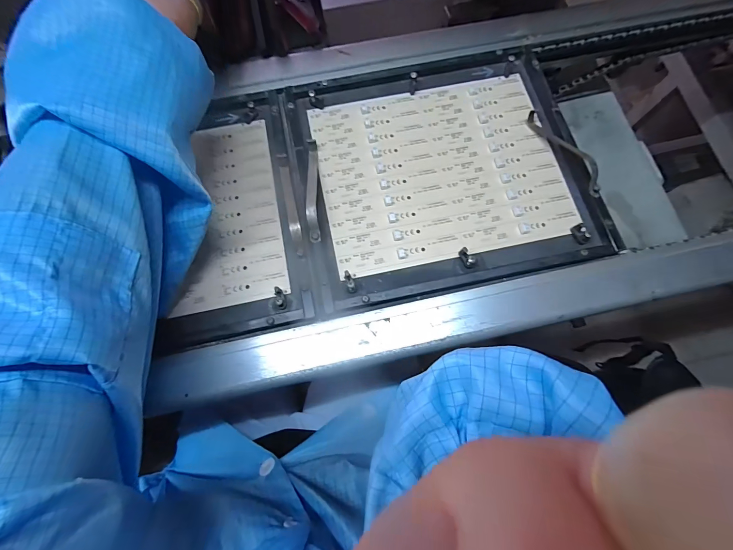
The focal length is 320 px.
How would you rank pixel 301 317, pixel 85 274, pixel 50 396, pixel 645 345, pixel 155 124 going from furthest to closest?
pixel 645 345
pixel 301 317
pixel 155 124
pixel 85 274
pixel 50 396

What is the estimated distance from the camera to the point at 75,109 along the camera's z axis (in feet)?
0.618

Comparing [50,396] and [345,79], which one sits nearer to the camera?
[50,396]

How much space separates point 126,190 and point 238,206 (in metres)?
0.134

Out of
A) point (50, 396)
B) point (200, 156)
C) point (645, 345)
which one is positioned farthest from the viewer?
point (645, 345)

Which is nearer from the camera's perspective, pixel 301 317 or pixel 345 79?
pixel 301 317

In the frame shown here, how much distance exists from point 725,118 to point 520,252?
74.8 centimetres

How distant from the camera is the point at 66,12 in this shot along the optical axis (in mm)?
203

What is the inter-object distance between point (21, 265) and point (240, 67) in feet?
1.078

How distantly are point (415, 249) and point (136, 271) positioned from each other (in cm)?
23.4

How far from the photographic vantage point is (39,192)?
0.556 ft

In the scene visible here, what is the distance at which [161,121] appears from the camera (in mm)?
216

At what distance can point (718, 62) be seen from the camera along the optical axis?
65.5 cm

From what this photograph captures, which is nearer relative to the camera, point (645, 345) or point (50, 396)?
point (50, 396)

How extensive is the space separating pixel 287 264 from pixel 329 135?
0.158 metres

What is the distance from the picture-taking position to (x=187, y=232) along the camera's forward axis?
10.53 inches

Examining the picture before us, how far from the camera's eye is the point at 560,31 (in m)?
0.387

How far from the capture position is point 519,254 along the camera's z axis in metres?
0.320

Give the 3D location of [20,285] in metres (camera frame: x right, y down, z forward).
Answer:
(-0.164, 0.005, 0.150)

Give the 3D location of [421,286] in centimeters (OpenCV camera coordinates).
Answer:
(5.4, 1.2, 31.0)

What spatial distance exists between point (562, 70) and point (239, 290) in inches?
20.89

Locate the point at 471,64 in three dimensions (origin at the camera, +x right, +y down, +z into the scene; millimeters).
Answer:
(126, -254, 383)

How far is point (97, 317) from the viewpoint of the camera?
0.166m
